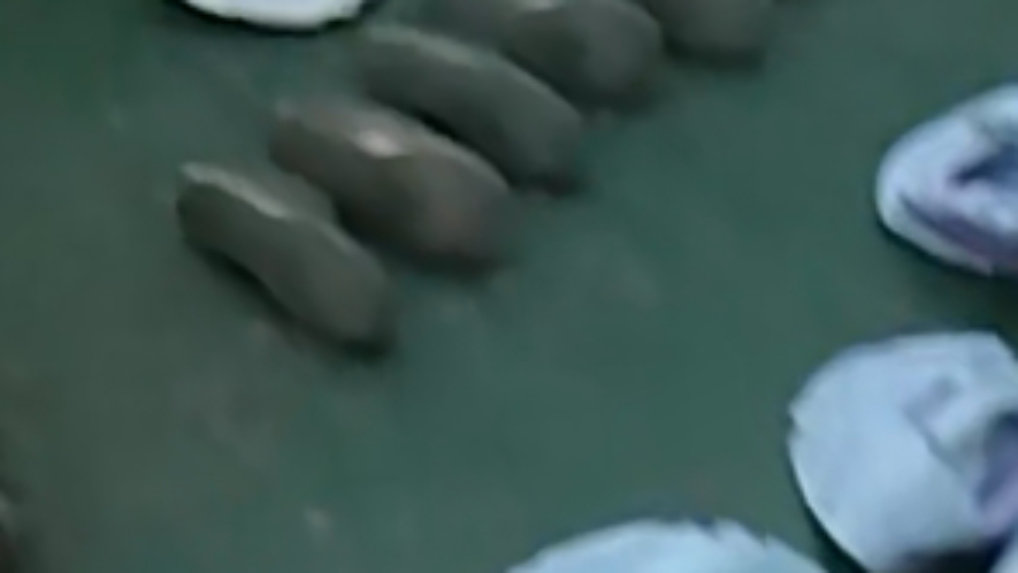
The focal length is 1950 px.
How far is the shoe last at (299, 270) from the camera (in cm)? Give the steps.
Edges: (182, 169), (394, 337)
Actual span: about 13.2 cm
Span in pixels = sqrt((394 - 182)^2 + (337 - 169)^2) = 270 px
Distance = focal length * actual span / span in pixels = 1950 * 13.2 / 270 = 95.3 cm
